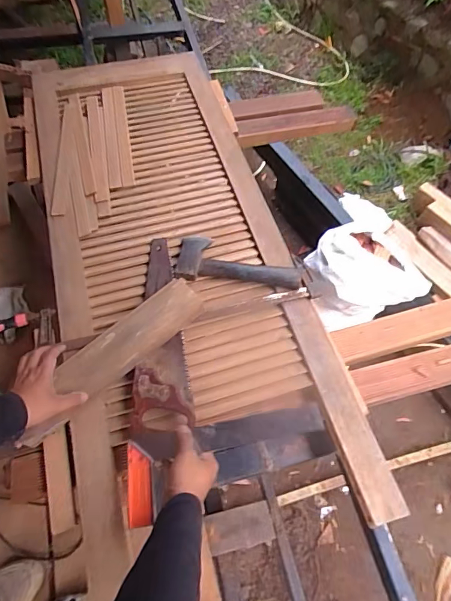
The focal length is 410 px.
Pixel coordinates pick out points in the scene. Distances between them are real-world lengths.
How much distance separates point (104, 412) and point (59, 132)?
793mm

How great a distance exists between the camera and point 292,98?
1201 mm

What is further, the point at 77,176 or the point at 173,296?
the point at 77,176

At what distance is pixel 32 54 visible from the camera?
215.1cm

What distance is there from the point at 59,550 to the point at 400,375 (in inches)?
34.22

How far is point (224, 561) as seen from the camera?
3.697ft

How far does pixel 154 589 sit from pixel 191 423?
263mm

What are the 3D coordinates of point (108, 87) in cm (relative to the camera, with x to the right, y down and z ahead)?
(-33.3, -60.7, 113.7)

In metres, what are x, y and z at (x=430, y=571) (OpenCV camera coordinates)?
(0.777, 1.027, 1.615)

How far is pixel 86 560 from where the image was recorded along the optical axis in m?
1.01

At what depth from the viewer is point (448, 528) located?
1667 millimetres

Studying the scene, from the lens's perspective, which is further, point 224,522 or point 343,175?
point 343,175

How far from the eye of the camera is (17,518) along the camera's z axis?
40.74 inches

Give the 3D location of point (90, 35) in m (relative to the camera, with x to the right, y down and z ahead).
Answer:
(-0.466, -0.915, 1.371)

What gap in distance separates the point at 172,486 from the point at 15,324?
18.28 inches

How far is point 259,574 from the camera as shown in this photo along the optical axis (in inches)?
63.52

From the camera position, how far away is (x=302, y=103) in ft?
3.92

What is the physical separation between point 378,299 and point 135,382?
1.27 meters

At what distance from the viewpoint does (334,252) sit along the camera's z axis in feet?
5.66

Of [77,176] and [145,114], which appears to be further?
[145,114]

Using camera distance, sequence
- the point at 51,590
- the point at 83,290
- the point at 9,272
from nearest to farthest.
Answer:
the point at 83,290
the point at 51,590
the point at 9,272

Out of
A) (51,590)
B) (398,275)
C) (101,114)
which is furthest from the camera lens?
(398,275)

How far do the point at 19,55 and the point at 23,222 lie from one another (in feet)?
4.40
